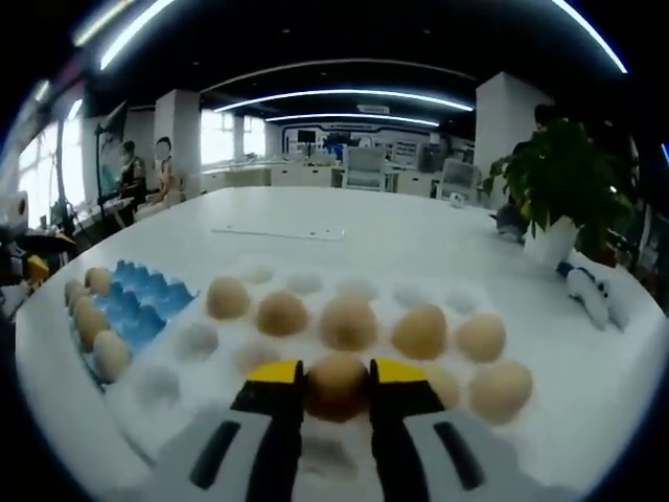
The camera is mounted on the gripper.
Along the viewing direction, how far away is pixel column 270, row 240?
around 389 millimetres
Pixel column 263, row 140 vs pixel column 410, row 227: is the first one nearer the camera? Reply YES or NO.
NO
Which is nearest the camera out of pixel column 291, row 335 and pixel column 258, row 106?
pixel column 291, row 335
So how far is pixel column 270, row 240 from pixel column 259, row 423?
around 363 millimetres
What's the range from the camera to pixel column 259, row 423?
around 51 millimetres
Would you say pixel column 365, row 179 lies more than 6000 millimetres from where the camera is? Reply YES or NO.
NO
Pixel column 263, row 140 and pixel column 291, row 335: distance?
around 7138 millimetres
